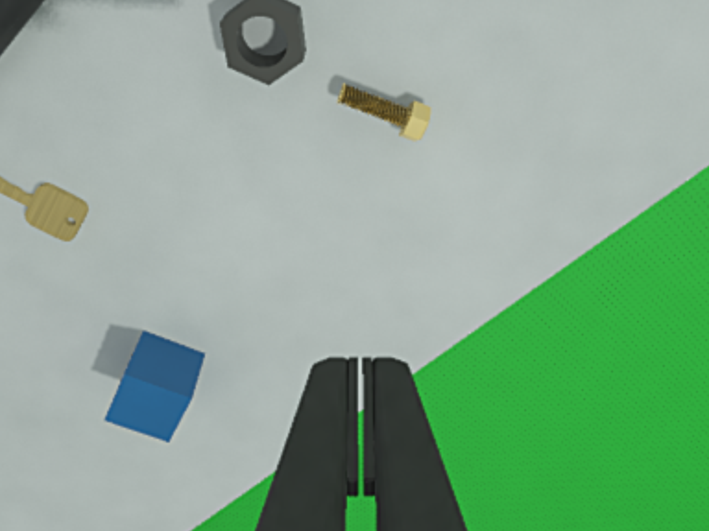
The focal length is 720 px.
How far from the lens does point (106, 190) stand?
0.928ft

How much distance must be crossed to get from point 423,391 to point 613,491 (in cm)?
52.3

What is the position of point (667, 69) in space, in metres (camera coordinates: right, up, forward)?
(0.111, 0.070, 0.253)

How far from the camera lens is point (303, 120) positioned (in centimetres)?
26.6

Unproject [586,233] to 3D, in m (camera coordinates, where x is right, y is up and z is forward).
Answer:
(0.094, 0.013, 0.290)

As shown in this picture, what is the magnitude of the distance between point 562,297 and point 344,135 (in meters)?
1.119

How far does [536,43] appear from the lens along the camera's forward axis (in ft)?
0.815

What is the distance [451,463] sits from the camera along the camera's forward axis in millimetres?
1555

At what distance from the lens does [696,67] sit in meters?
0.252

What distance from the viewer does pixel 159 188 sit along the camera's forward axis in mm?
282

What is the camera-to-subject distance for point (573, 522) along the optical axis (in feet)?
5.433

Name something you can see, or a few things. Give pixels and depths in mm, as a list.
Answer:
- block (156, 388): 300 mm
- nut (255, 59): 246 mm
- key (41, 203): 283 mm
- bolt (388, 111): 253 mm

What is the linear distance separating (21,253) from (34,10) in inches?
4.14

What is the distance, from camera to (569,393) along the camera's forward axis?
1442mm

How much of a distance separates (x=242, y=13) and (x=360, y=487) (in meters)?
1.483
